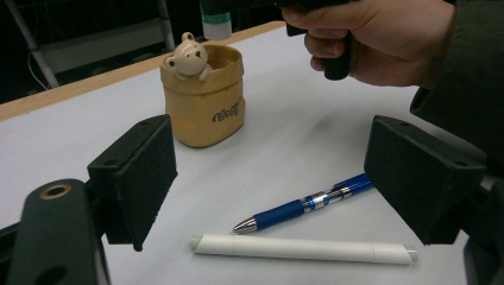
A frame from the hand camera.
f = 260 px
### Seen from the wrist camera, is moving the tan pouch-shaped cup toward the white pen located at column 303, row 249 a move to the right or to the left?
right

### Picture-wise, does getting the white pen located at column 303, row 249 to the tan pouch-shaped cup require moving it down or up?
up

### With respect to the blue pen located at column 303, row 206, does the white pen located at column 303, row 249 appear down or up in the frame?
down

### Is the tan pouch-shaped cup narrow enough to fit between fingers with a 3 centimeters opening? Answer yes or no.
no

